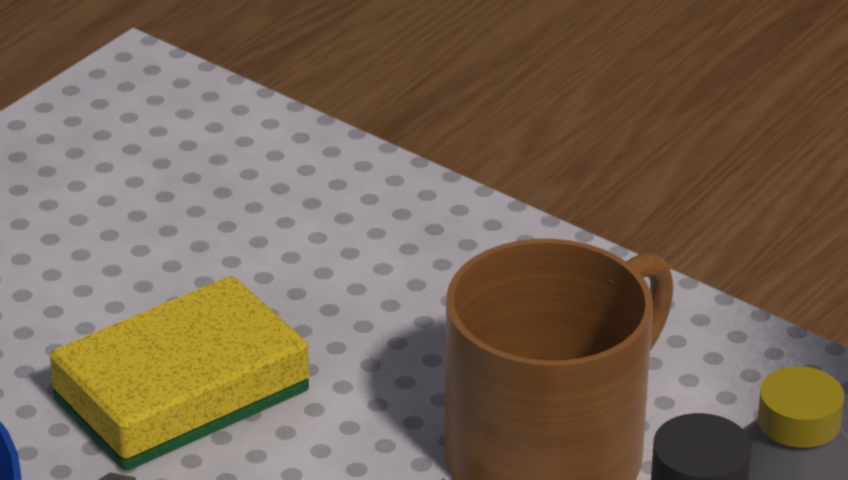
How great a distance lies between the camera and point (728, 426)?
2.968ft

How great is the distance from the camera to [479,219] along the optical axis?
4.528 feet

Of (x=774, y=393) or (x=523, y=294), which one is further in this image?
(x=523, y=294)

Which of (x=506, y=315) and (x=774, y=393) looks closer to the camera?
(x=774, y=393)

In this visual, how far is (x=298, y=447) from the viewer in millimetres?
1248

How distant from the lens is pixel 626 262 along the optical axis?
1219 mm

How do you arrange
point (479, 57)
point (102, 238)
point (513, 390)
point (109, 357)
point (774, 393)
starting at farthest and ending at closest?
point (479, 57), point (102, 238), point (109, 357), point (513, 390), point (774, 393)

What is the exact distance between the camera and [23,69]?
304.1cm

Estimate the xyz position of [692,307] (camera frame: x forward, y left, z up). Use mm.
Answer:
(1327, -121, -30)

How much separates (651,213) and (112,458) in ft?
5.407

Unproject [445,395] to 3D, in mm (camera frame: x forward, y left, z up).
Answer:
(1224, -9, -65)

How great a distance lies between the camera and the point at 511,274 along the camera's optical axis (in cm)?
123.6

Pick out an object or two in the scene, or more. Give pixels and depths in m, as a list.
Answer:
- mug (556, 398): 1.175 m

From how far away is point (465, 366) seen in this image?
1188mm

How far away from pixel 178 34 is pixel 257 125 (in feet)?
5.484

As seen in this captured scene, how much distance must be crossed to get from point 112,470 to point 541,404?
0.623ft

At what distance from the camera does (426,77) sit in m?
3.033

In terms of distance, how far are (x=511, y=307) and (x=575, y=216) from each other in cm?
159.8
